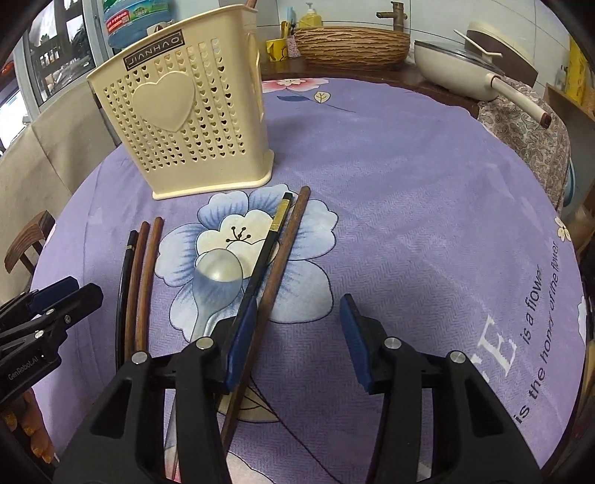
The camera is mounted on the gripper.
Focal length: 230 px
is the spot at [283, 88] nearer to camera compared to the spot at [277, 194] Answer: no
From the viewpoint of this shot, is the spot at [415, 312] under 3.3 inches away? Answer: no
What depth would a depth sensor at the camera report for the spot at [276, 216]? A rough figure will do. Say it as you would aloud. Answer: seven inches
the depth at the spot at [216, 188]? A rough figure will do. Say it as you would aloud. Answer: eight inches
